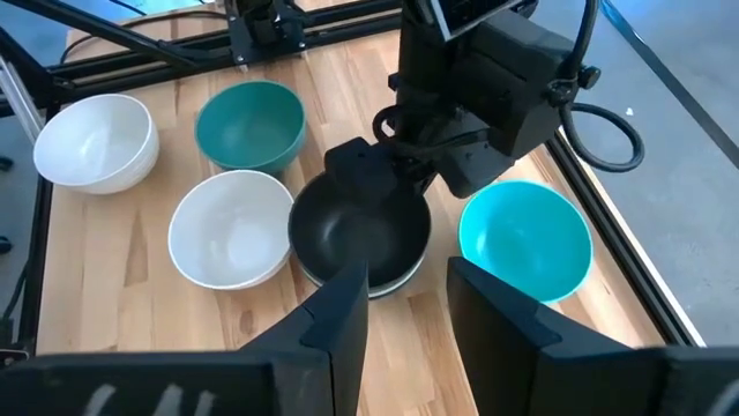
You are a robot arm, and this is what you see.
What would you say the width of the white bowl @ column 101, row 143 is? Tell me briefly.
About 156 mm, judging by the image.
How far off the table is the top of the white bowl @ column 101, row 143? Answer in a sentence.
It reaches 75 mm.
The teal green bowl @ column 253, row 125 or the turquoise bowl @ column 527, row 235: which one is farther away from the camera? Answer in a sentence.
The teal green bowl lies farther out.
